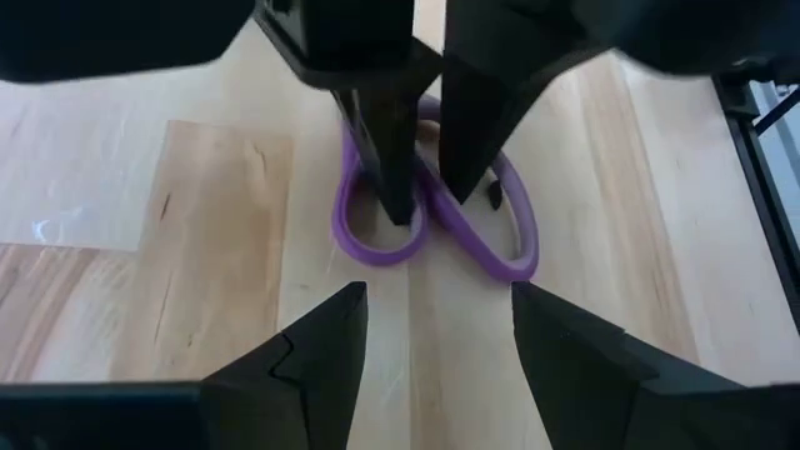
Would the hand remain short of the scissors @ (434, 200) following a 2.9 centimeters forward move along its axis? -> Yes
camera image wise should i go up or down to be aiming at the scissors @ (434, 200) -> Up
